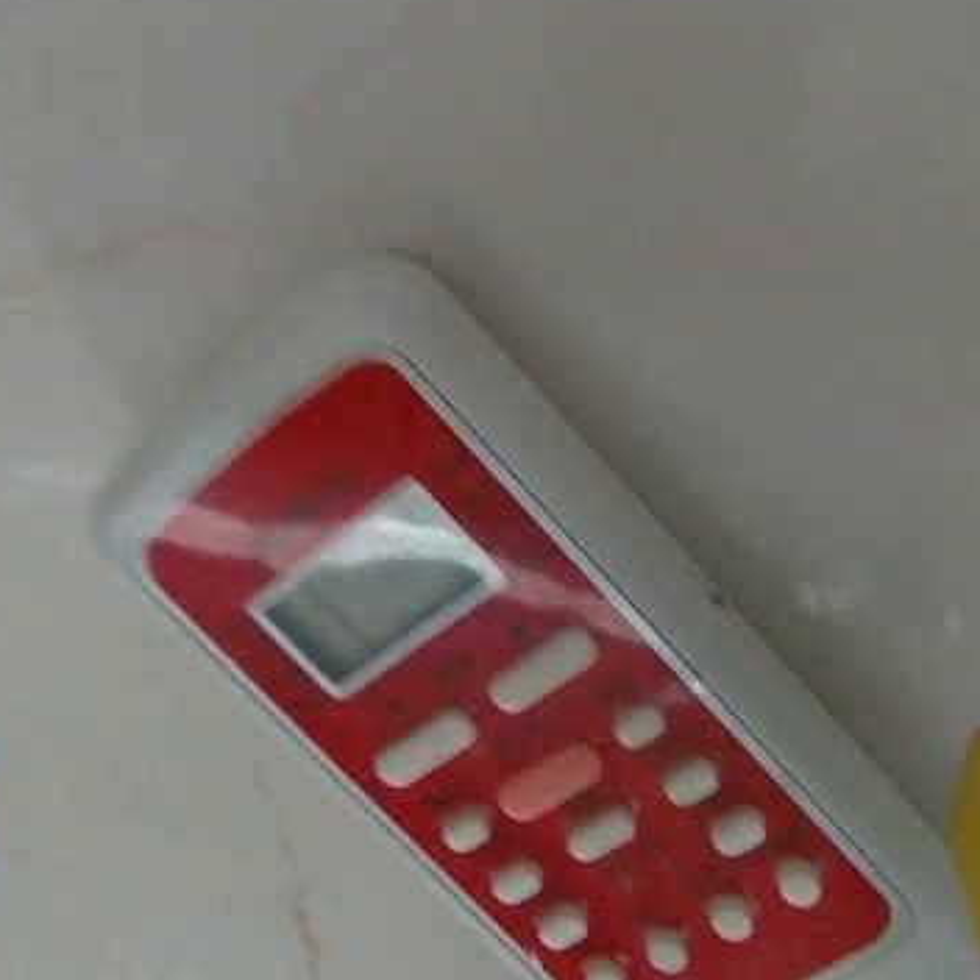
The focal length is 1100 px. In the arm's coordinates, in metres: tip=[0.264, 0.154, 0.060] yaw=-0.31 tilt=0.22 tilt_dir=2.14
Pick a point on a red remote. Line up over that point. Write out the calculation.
Red remote: pixel (513, 716)
Going straight down, the gripper lands at: (508, 603)
Error right in the picture ≈ 0.000 m
Error up in the picture ≈ -0.015 m
Picture right, in the arm's axes = (cos(yaw), sin(yaw)) = (cos(-0.31), sin(-0.31)) = (0.952, -0.305)
Picture up, in the arm's axes = (-sin(yaw), cos(yaw)) = (0.305, 0.952)
Move = error right × picture right + error up × picture up = 0.000 × (0.952, -0.305) + (-0.015) × (0.305, 0.952) = (-0.005, -0.014) m
New position = tip + move = (0.264, 0.154) + (-0.005, -0.014) = (0.259, 0.140) m
Distance to move = √((-0.005)² + (-0.014)²) = 0.015 m
Lined up to begin with (within 0.02 m)? 0.015 < 0.02, so yes
